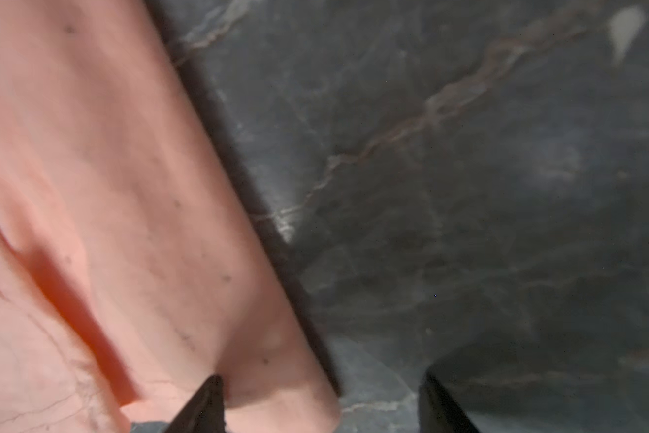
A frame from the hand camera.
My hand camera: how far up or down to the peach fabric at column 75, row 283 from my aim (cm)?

1.9cm up

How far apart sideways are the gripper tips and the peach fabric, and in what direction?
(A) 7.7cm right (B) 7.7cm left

B

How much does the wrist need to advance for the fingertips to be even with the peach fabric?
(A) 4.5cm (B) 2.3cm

B

